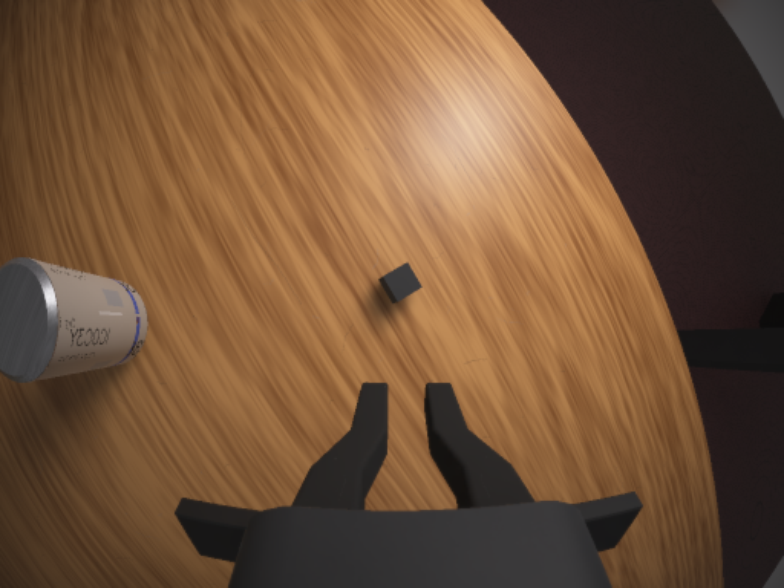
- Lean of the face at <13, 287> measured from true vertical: 90 deg
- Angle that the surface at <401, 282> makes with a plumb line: 90 deg
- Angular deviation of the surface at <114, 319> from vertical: 0 deg
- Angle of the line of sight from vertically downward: 12 deg
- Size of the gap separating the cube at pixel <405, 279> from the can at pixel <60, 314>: 18.1 cm
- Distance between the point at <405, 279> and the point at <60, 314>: 21.8 cm
